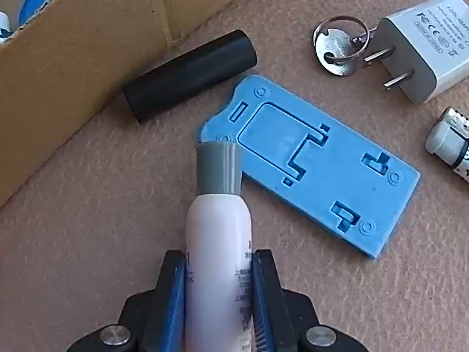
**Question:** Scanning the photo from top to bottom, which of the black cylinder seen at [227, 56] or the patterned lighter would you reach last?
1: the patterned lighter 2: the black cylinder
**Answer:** 1

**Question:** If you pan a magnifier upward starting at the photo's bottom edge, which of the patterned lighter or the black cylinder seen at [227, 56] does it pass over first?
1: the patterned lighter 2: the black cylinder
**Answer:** 1

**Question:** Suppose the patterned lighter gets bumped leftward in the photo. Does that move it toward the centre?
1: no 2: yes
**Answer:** 2

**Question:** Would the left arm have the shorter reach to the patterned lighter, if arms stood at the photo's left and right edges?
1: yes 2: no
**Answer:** 2

